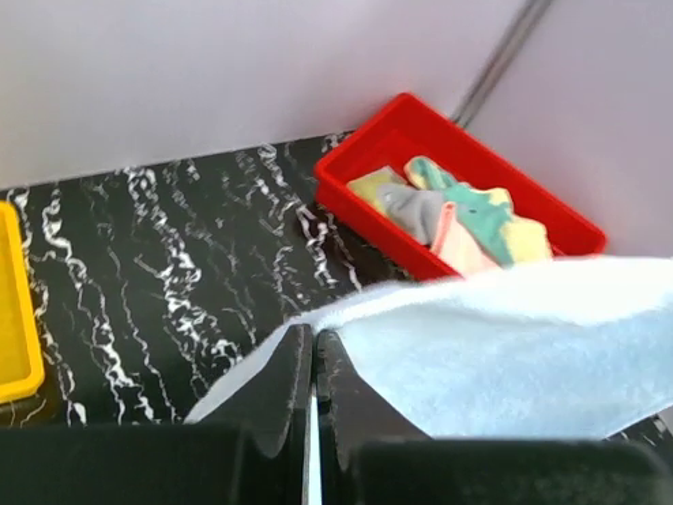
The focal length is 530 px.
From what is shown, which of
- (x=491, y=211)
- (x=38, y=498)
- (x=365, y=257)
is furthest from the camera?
(x=491, y=211)

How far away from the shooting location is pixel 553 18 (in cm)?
89.1

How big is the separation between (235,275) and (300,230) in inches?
5.26

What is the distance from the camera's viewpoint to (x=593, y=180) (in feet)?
2.978

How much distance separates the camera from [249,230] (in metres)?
0.797

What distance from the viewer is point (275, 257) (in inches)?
30.80

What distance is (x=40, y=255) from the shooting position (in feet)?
2.223

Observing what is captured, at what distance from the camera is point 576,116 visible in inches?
35.60

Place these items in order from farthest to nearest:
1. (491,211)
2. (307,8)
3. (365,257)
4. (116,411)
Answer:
(491,211) > (365,257) > (307,8) > (116,411)

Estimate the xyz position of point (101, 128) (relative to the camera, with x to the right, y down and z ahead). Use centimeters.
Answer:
(-31.6, -16.7, 70.9)

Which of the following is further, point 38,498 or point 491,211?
point 491,211

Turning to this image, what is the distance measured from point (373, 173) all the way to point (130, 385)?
520 mm

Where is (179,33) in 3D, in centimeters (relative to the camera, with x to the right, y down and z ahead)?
(-19.1, -26.6, 64.7)

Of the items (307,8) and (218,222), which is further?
(218,222)

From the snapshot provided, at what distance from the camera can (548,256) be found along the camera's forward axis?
0.907m

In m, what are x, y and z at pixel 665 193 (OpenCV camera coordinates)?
(0.499, -0.089, 0.815)

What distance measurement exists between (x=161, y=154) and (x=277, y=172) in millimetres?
184

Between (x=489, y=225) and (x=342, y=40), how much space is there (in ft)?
1.226

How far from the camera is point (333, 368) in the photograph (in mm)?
107

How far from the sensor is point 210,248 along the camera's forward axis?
758 mm

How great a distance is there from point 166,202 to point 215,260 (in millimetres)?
120

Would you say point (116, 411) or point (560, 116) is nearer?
point (116, 411)

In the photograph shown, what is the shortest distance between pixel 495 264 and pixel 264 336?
0.399 meters
